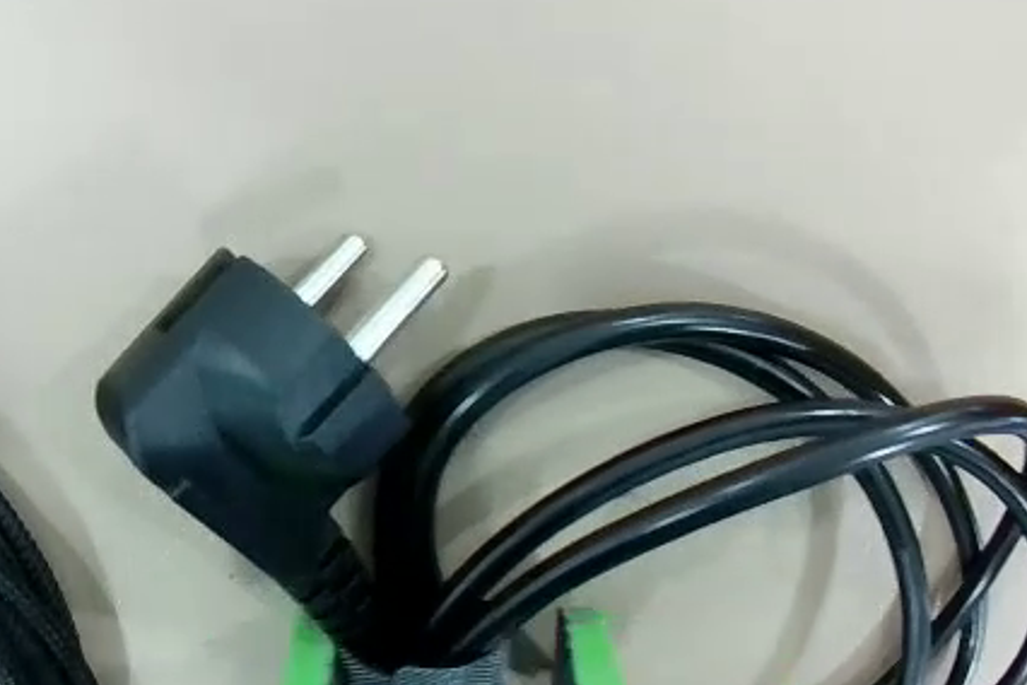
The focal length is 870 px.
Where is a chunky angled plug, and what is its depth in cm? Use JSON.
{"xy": [237, 416], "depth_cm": 11.0}
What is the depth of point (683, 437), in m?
0.136
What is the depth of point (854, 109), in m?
0.128
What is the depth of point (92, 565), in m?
0.147
